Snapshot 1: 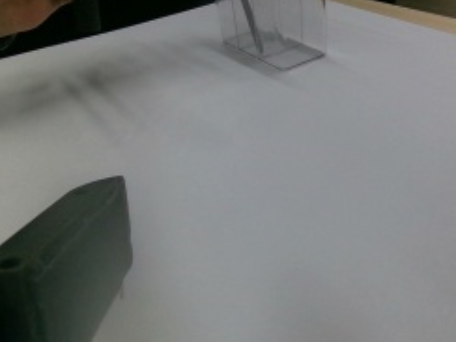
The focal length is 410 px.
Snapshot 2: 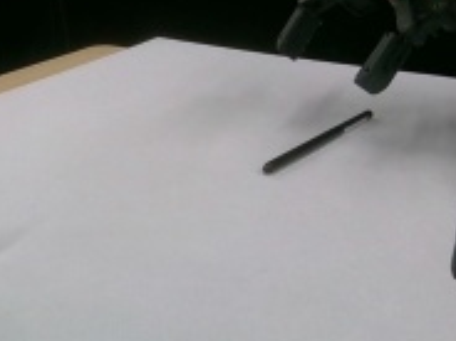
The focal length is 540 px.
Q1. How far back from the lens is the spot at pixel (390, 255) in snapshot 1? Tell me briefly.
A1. I'd say 0.200 meters.

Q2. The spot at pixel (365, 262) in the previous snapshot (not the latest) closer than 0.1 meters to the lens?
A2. No.

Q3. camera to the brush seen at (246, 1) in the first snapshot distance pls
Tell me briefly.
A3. 0.394 meters from the camera.

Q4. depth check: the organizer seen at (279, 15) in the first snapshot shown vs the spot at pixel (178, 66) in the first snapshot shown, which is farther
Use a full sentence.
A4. I'd go with the spot at pixel (178, 66) in the first snapshot shown.

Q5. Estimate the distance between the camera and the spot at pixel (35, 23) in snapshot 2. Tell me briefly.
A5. 1.559 meters from the camera.

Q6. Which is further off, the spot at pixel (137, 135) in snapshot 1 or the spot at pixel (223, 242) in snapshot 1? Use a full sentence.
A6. The spot at pixel (137, 135) in snapshot 1 is the more distant one.

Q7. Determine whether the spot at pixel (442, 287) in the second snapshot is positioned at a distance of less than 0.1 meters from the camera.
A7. No.

